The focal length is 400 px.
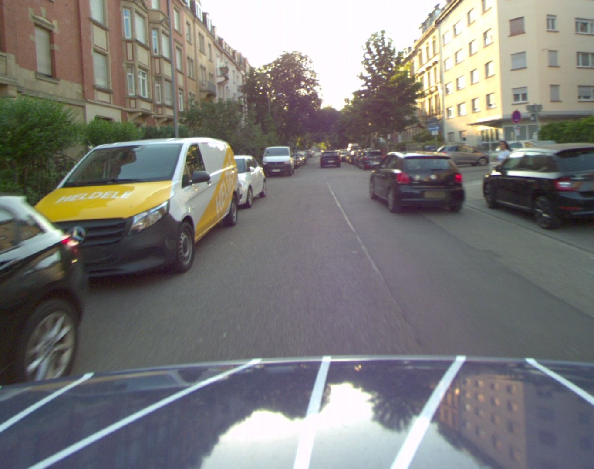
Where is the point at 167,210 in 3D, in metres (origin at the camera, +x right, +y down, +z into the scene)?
(-1.62, -0.33, 5.21)

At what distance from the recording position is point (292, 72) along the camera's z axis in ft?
148

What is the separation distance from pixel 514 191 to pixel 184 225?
6323 mm

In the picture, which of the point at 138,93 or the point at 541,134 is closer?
the point at 541,134

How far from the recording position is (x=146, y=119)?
26492mm

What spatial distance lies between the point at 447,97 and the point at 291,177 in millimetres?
27949

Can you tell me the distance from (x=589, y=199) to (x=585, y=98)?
32.0 meters

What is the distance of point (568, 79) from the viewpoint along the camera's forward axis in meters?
28.4

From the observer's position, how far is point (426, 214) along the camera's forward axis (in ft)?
26.2

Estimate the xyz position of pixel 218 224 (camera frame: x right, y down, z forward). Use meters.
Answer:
(-1.40, -0.22, 7.48)

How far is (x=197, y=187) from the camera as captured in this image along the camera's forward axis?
5.93m

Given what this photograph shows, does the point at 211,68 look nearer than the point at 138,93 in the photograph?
No

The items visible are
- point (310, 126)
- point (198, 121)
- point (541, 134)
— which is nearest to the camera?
point (541, 134)

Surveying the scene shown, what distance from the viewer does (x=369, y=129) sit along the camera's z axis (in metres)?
41.8

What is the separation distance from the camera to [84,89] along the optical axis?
19.6m

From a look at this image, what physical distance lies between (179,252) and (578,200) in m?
6.16

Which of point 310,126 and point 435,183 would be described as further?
point 310,126

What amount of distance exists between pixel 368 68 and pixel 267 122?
21.4 metres

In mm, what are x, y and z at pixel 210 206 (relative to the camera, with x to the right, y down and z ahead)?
(-1422, -509, 6837)

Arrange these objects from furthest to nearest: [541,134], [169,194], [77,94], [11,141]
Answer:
[77,94]
[541,134]
[11,141]
[169,194]

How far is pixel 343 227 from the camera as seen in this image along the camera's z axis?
8.38 meters

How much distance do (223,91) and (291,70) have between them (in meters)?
9.37

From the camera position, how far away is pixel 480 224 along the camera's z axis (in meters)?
8.33
